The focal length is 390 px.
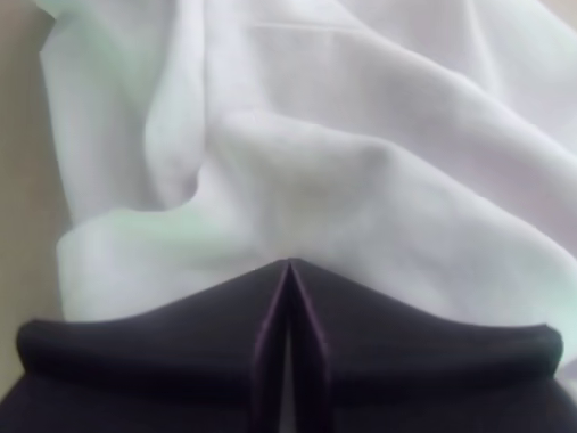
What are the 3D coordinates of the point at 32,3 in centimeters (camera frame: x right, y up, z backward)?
(-18.2, 14.1, -20.0)

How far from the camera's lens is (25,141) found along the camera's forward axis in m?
0.19

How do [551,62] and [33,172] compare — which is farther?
[33,172]

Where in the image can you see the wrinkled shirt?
[382,168]

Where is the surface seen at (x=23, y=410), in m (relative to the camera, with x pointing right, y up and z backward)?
(-0.030, -0.024, -0.033)

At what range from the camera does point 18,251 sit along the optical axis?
0.601ft

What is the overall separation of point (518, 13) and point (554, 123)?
0.05m

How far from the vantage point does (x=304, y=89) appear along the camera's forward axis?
15.1cm

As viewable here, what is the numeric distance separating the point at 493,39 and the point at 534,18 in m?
0.03

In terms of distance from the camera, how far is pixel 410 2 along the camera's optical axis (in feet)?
0.47

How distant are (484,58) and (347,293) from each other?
119 millimetres

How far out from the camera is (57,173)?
17.8 cm

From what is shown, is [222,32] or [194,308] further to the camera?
[222,32]

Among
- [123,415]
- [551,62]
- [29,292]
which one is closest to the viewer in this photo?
[123,415]

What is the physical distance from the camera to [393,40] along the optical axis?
147mm

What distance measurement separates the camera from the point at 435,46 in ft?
0.47

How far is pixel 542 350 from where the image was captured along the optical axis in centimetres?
3.8

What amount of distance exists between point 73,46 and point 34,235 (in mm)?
106
